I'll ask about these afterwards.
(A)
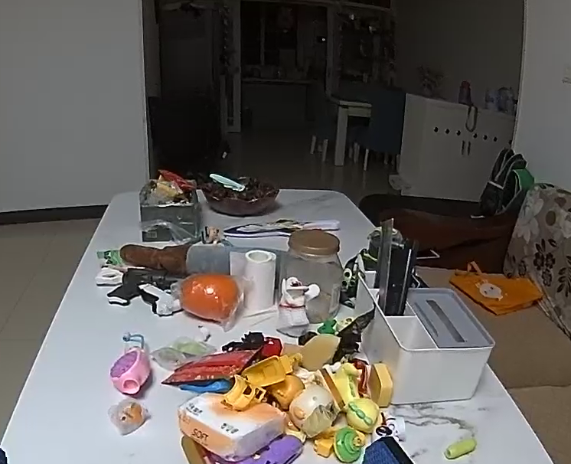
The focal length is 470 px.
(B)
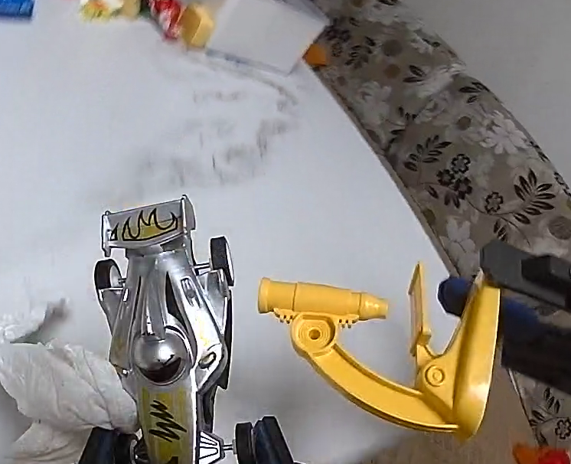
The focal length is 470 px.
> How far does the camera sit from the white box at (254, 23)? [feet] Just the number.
2
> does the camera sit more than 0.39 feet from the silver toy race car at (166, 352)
no
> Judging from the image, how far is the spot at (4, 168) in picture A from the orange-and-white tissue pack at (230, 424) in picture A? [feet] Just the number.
11
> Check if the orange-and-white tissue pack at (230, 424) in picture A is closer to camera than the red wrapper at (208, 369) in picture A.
yes
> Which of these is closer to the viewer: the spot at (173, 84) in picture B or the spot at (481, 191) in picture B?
spot at (173, 84) in picture B
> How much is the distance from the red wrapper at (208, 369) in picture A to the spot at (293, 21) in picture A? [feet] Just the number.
23
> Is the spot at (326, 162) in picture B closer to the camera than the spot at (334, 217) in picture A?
yes
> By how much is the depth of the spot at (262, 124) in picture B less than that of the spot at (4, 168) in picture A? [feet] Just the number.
8
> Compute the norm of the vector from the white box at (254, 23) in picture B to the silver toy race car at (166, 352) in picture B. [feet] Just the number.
2
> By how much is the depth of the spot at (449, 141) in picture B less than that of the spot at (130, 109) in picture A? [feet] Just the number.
5
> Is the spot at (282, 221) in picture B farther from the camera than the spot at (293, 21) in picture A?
no
